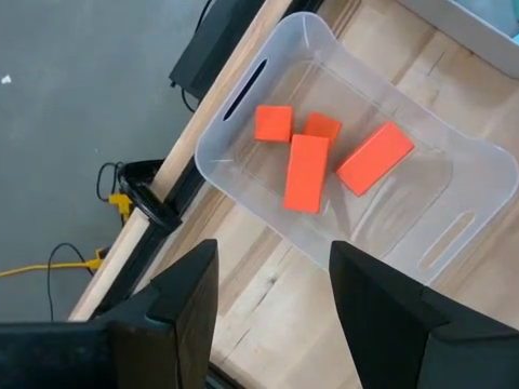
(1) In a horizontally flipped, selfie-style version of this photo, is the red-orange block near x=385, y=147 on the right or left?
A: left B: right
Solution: A
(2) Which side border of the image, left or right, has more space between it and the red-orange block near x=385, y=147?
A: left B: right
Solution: A
